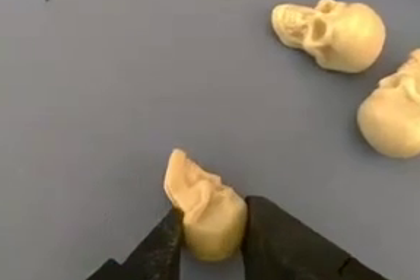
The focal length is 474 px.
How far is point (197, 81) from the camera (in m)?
0.111
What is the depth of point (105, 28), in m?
0.113
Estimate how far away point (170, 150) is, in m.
0.110
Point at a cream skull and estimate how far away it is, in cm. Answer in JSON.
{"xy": [203, 202], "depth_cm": 9.7}
